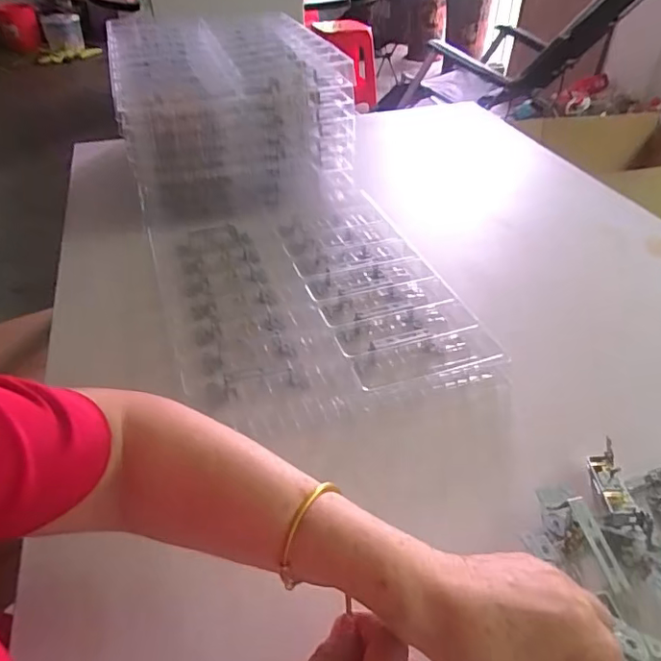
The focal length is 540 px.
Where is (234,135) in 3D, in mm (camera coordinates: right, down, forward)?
(-142, -290, 806)

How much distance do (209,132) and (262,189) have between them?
0.12 m

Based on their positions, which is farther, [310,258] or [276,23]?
[276,23]

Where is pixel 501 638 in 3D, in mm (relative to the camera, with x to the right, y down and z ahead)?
(88, 158, 278)

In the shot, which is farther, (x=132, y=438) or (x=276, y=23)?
(x=276, y=23)

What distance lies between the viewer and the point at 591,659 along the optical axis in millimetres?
285

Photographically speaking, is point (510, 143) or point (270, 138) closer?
point (270, 138)

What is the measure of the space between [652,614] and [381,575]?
0.24m

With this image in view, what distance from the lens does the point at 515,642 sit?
0.28 metres

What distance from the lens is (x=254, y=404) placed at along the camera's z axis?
54.4cm

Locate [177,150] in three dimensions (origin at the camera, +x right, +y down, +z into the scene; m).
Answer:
(-0.221, -0.260, 0.781)

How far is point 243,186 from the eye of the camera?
85.7cm

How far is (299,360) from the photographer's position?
618mm

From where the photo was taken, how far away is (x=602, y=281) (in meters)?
0.79

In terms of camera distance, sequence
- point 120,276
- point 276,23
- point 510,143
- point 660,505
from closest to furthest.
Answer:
point 660,505 < point 120,276 < point 276,23 < point 510,143

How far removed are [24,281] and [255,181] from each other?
1671 mm

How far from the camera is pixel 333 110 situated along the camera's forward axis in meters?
0.85

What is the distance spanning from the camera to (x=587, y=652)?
282mm

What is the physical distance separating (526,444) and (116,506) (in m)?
0.37

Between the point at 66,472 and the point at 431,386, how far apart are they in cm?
37.5

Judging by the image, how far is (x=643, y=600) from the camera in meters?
0.41

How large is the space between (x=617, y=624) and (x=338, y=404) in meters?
0.29

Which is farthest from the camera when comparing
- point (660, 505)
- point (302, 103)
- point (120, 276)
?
point (302, 103)
